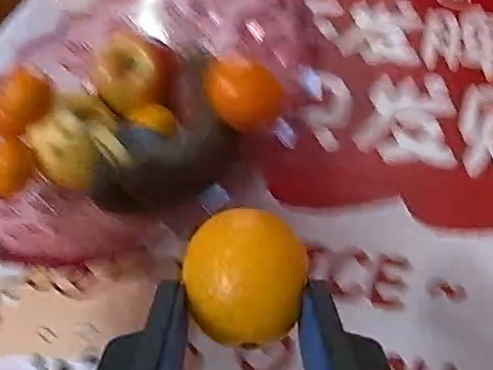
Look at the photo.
Which side of the big orange at pixel (246, 266) is the apple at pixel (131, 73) not on, left or right? Right.
Which one would be too big for the other's tight-fitting case, the apple or the big orange at pixel (246, 266)? The apple.
Would someone be mistaken to describe the big orange at pixel (246, 266) as smaller than the apple? No.
Seen from behind a backlit sign showing this photo, does the big orange at pixel (246, 266) appear to the right or left of the apple? Left.
